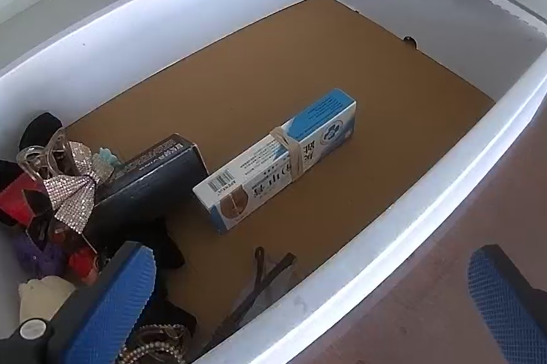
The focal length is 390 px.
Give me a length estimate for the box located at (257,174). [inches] 5.3in.
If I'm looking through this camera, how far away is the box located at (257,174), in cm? 26.2cm.
